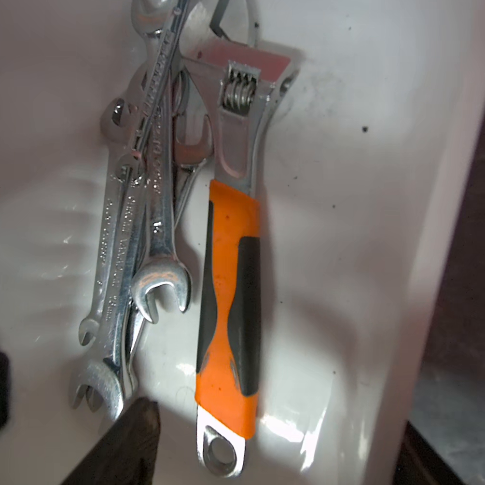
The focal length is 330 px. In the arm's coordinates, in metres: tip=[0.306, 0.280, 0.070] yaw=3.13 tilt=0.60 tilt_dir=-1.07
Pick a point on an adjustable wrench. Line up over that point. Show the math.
Adjustable wrench: at (243, 77)
Spot straight below the gripper: (290, 368)
Offset right in the picture ≈ -0.018 m
Offset up in the picture ≈ 0.115 m
Picture right, in the arm's axes = (cos(yaw), sin(yaw)) = (cos(3.13), sin(3.13)) = (-1.000, 0.012)
Picture up, in the arm's axes = (-sin(yaw), cos(yaw)) = (-0.012, -1.000)
Move = offset right × picture right + offset up × picture up = -0.018 × (-1.000, 0.012) + 0.115 × (-0.012, -1.000) = (0.017, -0.115) m
Goal = tip + move = (0.306, 0.280) + (0.017, -0.115) = (0.323, 0.165) m
Distance to move = √(0.017² + (-0.115)²) = 0.116 m
Lined up to begin with (within 0.02 m)? 0.116 ≥ 0.02, so no
